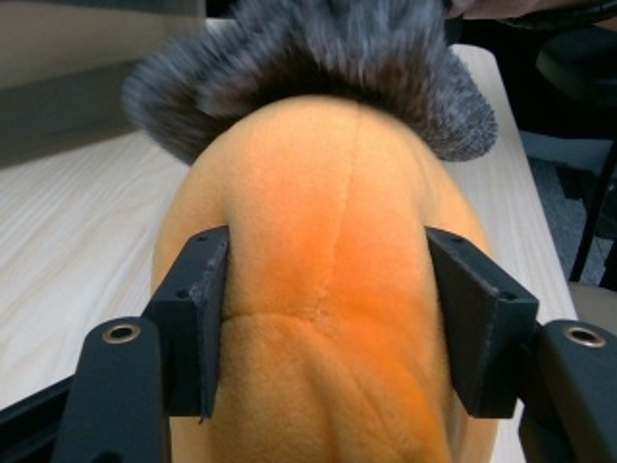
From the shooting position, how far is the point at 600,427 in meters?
0.049

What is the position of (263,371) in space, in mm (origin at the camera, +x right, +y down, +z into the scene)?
(-8, 26, 76)

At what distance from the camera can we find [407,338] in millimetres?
79

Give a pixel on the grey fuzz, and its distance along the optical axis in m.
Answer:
[313,58], 0.122 m

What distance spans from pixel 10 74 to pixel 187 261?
0.783 feet

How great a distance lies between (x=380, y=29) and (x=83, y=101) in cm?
22.7

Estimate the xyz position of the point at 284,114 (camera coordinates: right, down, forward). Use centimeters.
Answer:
(-0.6, -2.9, 10.3)

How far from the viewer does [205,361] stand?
0.234 ft

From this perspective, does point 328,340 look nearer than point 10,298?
Yes

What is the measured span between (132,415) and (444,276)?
6.3 cm

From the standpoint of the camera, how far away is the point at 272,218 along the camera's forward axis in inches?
3.40

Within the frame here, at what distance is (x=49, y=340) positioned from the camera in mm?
183

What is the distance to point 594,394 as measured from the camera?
0.054m

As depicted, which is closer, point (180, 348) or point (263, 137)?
point (180, 348)

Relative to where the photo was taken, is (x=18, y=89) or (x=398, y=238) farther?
(x=18, y=89)

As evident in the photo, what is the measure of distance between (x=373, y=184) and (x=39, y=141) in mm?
270

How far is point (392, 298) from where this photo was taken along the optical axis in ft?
0.266

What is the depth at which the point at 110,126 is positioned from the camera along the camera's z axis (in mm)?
294
